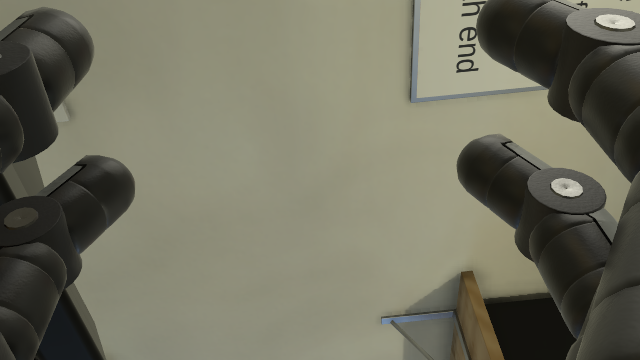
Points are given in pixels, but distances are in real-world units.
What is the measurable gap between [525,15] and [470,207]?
889 millimetres

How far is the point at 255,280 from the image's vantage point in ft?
3.446

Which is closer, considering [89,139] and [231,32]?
[231,32]

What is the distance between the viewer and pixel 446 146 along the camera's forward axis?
34.90 inches

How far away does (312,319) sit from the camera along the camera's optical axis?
1135 millimetres

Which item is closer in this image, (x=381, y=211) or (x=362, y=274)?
(x=381, y=211)

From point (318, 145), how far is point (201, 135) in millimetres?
171

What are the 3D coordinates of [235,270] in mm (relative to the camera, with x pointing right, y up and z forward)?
(-149, -159, 1030)

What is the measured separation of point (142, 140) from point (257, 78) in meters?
0.195

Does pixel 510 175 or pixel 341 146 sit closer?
pixel 510 175

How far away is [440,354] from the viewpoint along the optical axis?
1.245m

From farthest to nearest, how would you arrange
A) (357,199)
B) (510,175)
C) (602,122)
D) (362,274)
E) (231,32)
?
(362,274)
(357,199)
(231,32)
(510,175)
(602,122)

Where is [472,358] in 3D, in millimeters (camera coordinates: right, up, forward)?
(274, -321, 1053)

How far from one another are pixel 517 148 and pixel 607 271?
79 millimetres

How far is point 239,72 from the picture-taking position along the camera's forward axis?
78.1 cm

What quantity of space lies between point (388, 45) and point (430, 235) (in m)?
0.375

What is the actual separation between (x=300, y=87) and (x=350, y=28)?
107 millimetres

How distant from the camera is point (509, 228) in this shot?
39.84 inches

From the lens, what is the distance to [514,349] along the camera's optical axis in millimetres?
1035

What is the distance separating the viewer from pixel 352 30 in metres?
0.754

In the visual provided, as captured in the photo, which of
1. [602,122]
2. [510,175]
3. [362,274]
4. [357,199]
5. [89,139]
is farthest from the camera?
[362,274]

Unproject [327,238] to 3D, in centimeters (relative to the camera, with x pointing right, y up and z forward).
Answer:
(1.3, -9.9, 99.5)

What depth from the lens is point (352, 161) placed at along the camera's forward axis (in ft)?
2.926
